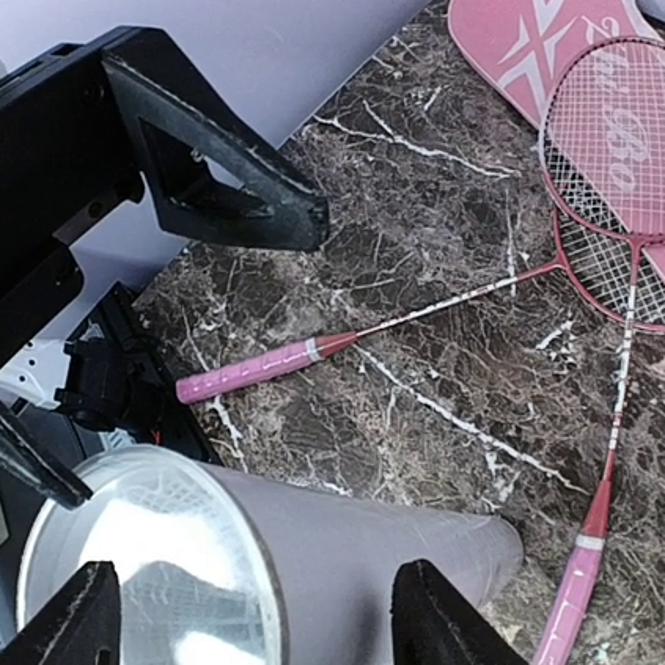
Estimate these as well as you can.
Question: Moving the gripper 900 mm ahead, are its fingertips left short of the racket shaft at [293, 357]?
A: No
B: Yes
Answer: A

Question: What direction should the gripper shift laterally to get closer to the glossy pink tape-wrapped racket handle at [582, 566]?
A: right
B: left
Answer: A

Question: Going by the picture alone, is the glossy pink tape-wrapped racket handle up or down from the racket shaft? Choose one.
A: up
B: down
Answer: B

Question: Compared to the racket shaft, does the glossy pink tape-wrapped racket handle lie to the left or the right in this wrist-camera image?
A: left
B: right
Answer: B

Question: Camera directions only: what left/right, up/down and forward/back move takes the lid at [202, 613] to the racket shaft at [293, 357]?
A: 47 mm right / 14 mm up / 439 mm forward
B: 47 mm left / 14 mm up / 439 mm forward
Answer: A

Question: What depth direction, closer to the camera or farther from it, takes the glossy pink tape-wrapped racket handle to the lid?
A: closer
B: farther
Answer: A

